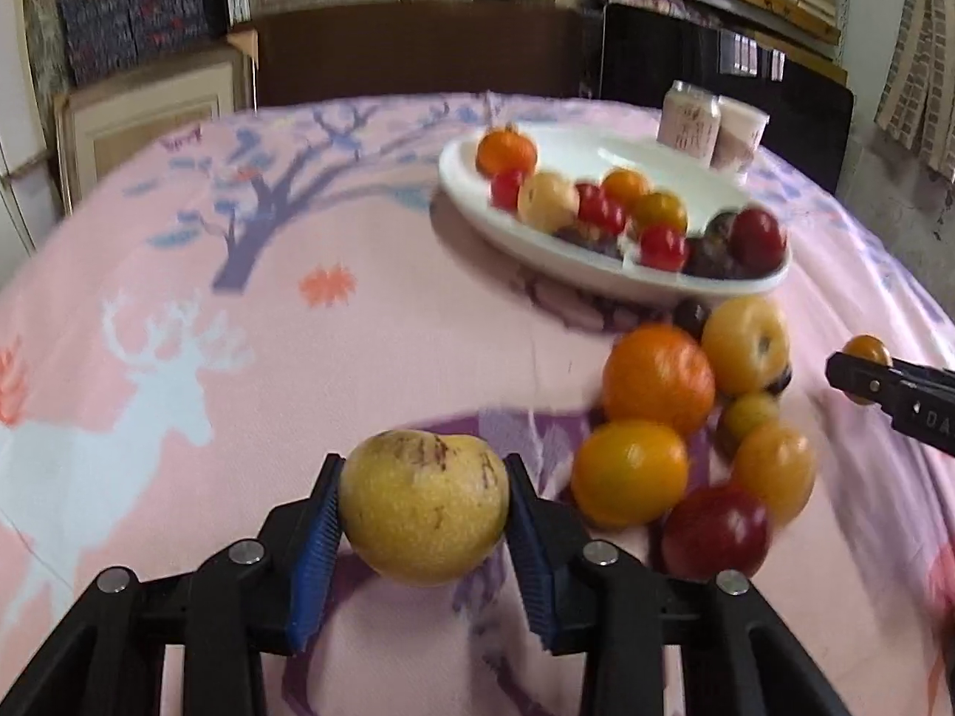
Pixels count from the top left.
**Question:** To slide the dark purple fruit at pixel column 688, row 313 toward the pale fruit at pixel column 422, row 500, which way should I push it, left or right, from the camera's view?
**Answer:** left

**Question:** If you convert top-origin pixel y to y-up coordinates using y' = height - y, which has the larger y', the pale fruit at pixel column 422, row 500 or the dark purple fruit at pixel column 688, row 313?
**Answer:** the dark purple fruit

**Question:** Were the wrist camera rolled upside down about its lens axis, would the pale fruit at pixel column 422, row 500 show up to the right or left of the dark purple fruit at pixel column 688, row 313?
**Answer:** right

